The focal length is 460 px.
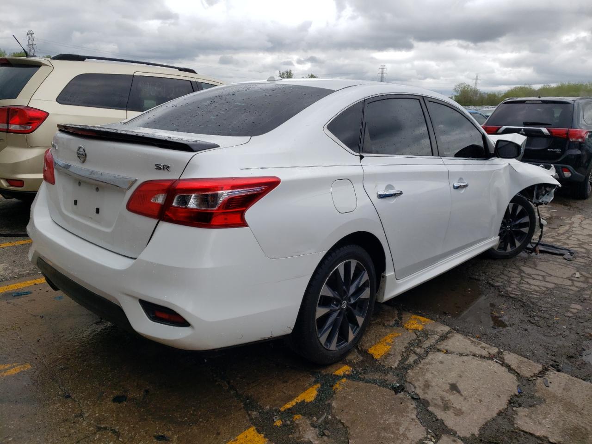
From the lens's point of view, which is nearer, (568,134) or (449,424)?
(449,424)

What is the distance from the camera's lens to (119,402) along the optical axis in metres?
2.29

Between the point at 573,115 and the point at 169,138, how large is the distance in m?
7.54

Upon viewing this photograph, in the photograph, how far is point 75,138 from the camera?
2455 mm

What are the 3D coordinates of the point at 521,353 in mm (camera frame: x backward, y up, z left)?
(-2998, -852, -1460)

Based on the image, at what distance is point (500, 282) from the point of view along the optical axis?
4.26 meters

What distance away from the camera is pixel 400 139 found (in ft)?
10.0

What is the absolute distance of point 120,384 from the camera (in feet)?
8.00

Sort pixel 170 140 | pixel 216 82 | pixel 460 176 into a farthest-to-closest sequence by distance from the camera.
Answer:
pixel 216 82
pixel 460 176
pixel 170 140

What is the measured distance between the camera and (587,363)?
293 cm

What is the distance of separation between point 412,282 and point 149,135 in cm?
197

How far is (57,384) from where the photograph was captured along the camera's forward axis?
2406 millimetres

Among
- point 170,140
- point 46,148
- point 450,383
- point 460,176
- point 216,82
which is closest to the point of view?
point 170,140

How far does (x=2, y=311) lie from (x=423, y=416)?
2.81 metres

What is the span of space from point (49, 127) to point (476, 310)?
4280 mm

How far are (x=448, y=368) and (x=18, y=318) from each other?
2.79m

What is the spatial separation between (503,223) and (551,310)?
1.16 meters

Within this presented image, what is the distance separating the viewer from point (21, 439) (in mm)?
2021

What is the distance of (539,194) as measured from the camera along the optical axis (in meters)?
4.95

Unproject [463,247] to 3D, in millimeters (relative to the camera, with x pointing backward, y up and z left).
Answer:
(-3758, -205, -1360)

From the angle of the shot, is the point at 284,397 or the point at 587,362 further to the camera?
the point at 587,362

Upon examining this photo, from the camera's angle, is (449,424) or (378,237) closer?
(449,424)

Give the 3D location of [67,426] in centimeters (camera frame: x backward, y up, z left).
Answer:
(-211, -93, 104)
